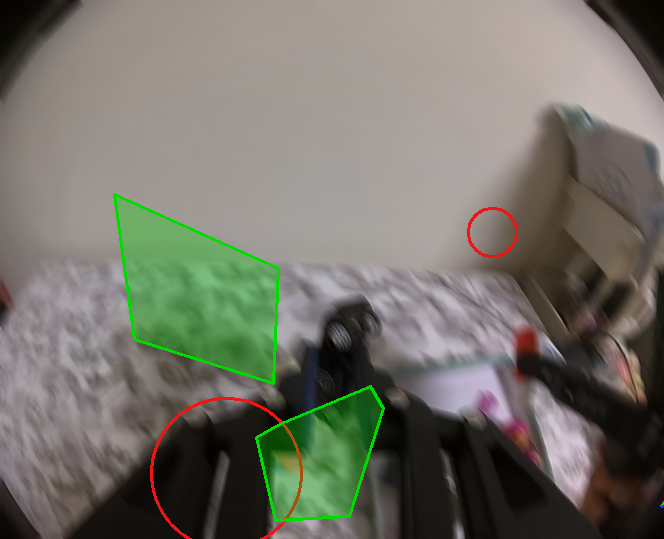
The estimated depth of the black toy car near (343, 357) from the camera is 11.8 centimetres.
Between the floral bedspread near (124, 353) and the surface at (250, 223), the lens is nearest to the floral bedspread near (124, 353).
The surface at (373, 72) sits 26.6 centimetres from the camera.
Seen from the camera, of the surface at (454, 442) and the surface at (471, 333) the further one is the surface at (471, 333).
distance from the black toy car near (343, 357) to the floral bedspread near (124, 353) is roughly 34.7 centimetres
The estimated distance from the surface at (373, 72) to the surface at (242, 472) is 41.9 centimetres.
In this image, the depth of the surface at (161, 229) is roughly 39.3 centimetres.
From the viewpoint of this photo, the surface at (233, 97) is 27.5 centimetres away.
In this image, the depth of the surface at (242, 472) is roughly 4.9 centimetres.
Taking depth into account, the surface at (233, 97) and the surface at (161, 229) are 26.7 centimetres apart.
